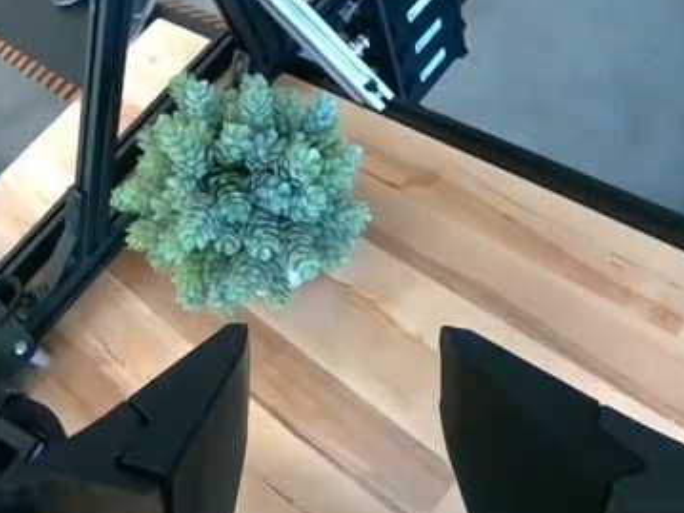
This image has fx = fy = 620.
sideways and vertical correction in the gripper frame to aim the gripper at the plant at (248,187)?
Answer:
You'd move 3.7 cm to the left and 2.4 cm down.
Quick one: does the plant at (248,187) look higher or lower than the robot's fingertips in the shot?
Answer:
The plant at (248,187) is higher in the shot.
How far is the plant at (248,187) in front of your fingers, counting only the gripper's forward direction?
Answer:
About 21.8 cm along the axis.
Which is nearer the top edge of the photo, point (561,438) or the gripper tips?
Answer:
The gripper tips are closer to the top edge than point (561,438).
